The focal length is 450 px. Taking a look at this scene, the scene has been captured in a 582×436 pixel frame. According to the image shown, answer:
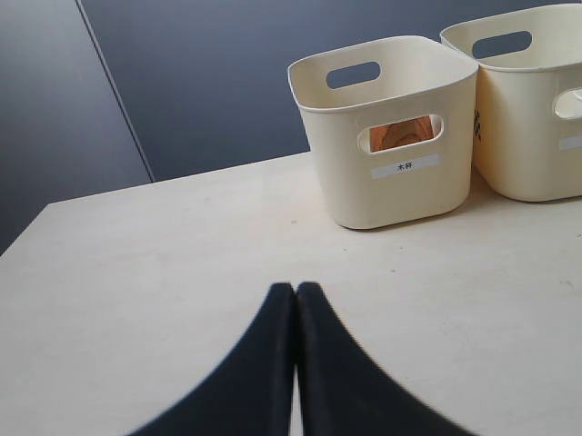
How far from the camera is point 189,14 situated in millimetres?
963

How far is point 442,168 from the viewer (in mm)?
474

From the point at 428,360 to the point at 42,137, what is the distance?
1000mm

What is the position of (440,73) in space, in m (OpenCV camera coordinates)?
(0.185, -0.153, 0.550)

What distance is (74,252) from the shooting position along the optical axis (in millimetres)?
601

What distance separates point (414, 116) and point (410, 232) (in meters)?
0.130

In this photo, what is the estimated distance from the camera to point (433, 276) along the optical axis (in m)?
0.422

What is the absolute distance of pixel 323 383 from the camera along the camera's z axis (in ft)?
0.238

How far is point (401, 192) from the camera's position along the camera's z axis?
0.480 metres

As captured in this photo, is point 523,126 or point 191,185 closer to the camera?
point 523,126

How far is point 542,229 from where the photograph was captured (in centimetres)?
45.1

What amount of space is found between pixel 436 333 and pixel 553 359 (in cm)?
8.1

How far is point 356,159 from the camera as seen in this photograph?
0.459 m

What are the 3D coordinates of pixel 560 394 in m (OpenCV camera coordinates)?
(0.178, 0.129, 0.296)

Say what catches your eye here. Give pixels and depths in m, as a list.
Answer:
- handle cutout (400, 135): 0.561 m

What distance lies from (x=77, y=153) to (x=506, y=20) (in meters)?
0.917

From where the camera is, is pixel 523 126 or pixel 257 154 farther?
pixel 257 154
